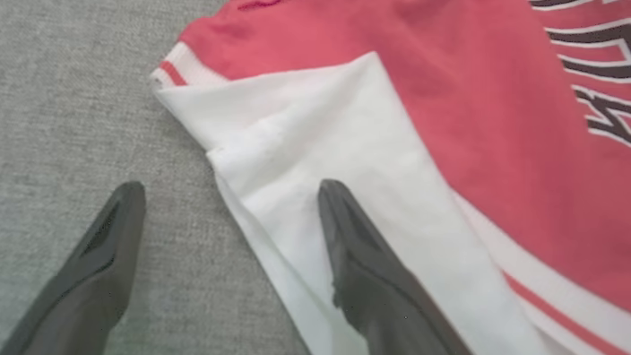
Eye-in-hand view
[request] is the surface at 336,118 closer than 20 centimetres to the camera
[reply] yes
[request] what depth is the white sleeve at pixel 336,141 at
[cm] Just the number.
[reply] 12
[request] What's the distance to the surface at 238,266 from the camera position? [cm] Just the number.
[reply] 10
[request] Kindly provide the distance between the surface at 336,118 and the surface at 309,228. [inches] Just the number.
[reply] 1
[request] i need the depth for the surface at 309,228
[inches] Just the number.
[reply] 4
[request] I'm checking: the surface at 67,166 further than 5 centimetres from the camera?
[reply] yes
